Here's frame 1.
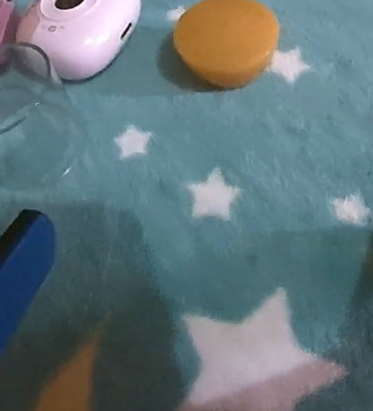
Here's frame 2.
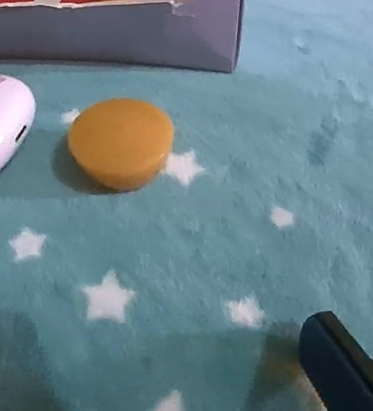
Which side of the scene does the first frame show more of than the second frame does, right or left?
left
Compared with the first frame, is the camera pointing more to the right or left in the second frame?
right
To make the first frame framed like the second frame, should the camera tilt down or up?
up
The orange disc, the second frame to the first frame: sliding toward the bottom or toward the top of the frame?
toward the top
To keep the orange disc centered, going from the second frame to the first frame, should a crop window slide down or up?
up
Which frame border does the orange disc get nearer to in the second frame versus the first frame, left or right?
left
